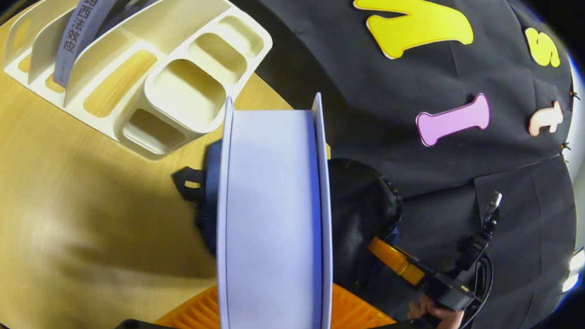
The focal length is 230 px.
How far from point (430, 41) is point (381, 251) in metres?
0.554

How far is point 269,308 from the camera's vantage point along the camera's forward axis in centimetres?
7.0

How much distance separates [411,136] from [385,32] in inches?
16.13

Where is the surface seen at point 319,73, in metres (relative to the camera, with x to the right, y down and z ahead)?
(0.072, -0.267, 0.529)

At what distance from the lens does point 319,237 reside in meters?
0.086

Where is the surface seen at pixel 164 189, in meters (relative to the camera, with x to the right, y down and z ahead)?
(-0.196, 0.040, 0.299)

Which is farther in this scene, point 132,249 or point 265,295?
point 132,249

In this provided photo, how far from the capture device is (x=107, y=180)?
8.84 inches

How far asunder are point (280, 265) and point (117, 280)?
28.7 centimetres

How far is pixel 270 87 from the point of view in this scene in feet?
1.973

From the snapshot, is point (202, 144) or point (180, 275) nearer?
point (180, 275)

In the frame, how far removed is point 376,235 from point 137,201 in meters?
0.353

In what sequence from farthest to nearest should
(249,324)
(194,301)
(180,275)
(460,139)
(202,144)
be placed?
(460,139), (202,144), (180,275), (194,301), (249,324)

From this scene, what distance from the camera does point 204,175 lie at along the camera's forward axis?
14.23 inches

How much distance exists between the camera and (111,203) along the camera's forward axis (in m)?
0.222

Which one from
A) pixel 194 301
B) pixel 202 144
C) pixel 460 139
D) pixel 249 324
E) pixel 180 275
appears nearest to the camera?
pixel 249 324

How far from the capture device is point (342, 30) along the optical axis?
16.20 inches

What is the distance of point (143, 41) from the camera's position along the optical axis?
28.3cm

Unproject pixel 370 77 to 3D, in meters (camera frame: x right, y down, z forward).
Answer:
(0.209, -0.266, 0.530)

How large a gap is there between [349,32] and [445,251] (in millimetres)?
966

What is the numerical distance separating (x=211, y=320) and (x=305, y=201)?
3.13 inches

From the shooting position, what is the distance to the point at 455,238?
2.238 ft

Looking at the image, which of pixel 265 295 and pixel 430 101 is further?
pixel 430 101
